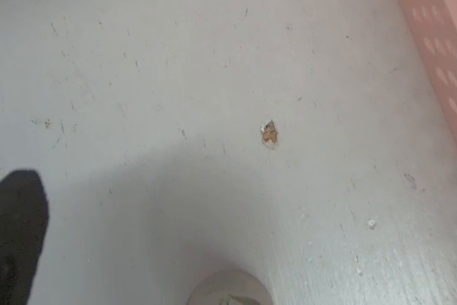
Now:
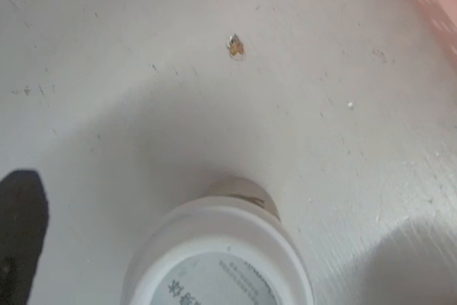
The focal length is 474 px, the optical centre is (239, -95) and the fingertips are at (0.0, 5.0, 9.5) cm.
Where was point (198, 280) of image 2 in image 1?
out of view
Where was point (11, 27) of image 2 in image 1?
[46, 52]
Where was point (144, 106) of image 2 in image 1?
[163, 171]
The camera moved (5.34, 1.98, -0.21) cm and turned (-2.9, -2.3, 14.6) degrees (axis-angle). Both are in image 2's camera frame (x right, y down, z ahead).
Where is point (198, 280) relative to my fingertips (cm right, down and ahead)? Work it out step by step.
Same point in image 1: out of view, so can't triangulate
Depth by eye ~ 17.1 cm
Right of the camera ~ -1.6 cm
Down from the camera ~ 12.7 cm
From the fingertips = (right, down, depth) - fingertips = (-1.6, 12.7, 17.1) - (0.0, 5.0, 9.5) = (-1.6, 7.7, 7.6) cm
Would the fingertips close on that exact spot? no
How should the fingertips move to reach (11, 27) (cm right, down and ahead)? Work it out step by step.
Same point in image 1: (46, 52)
Lens distortion: small
Corrected for the turn = (46, 52) rotated by (2.9, 2.3, -14.6) degrees = (109, 64)
Parallax in x = 109 - 11 = 98 px
Pixels from centre = 109 - 239 = -130 px
Depth = (focal length * move right - pixels from centre * move ahead) / parallax = (474 * 5.34 - (-130) * (-0.21)) / 98 = (2531.16 - 27.3) / 98 = 2503.86 / 98 = 25.5 cm
Right of the camera ~ -12.4 cm
Down from the camera ~ 6.2 cm
From the fingertips = (right, down, depth) - fingertips = (-12.4, 6.2, 25.5) - (0.0, 5.0, 9.5) = (-12.4, 1.2, 16.0) cm
Would the fingertips close on that exact spot? no
